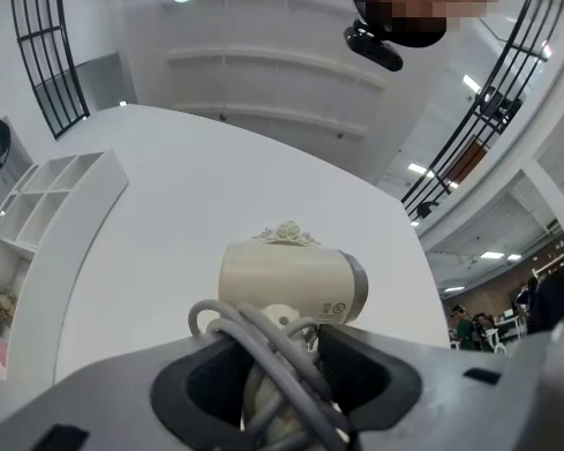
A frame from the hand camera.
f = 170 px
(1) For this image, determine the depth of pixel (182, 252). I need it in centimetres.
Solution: 65.6cm from the camera.
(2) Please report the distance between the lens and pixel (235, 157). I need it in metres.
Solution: I'd say 1.131m.
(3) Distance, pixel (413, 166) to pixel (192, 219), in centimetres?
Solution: That's roughly 642.5cm.
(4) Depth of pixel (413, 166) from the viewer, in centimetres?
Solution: Somewhere near 474.1cm.
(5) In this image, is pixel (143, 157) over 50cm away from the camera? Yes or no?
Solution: yes
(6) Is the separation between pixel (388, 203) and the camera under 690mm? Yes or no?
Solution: no
